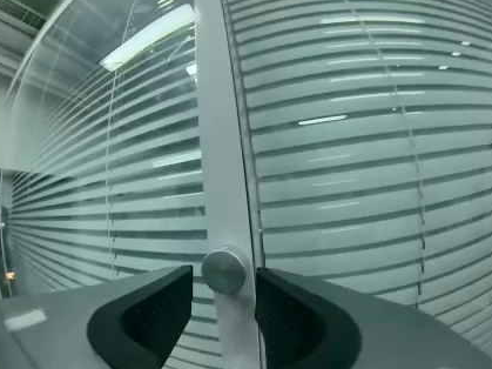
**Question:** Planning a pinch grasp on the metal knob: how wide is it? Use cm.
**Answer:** 3.0

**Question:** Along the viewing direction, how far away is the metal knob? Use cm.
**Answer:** 10.5

